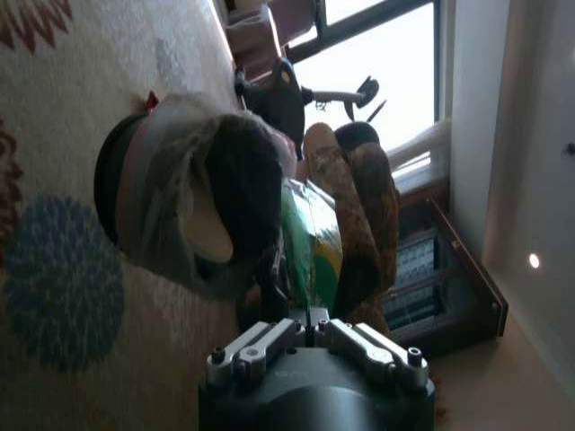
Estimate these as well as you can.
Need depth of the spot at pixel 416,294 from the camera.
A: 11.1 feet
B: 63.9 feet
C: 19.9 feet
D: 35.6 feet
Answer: A
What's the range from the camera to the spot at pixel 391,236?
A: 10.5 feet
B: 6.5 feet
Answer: B
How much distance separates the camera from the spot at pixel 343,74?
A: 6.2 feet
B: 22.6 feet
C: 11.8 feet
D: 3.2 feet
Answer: C
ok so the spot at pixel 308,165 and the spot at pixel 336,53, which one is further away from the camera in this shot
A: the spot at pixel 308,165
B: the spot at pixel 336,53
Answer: B
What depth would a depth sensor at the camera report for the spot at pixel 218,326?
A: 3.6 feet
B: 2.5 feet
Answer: A
